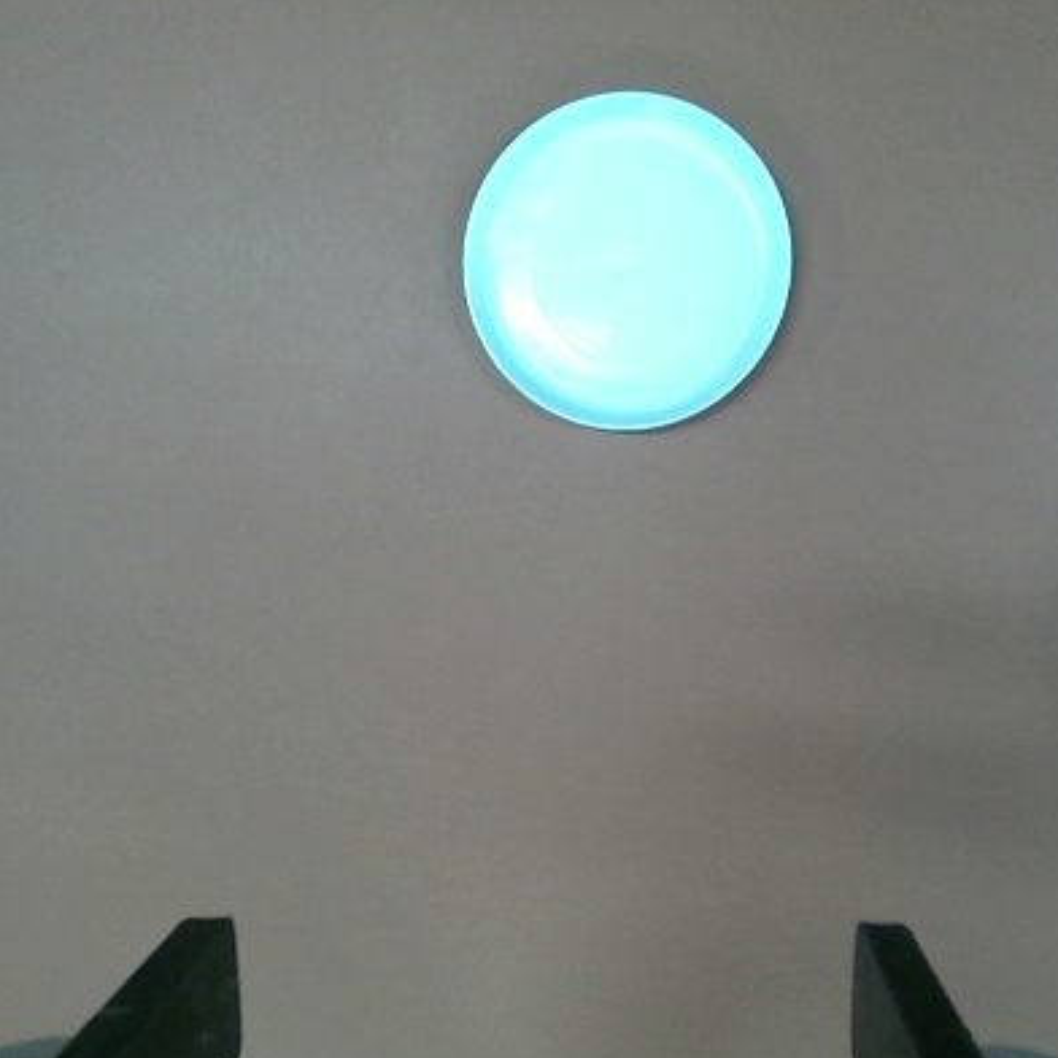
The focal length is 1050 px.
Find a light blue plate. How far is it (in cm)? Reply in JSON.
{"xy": [630, 244], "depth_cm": 59.7}
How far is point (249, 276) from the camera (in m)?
0.622
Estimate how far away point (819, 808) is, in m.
0.645
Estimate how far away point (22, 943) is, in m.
0.699
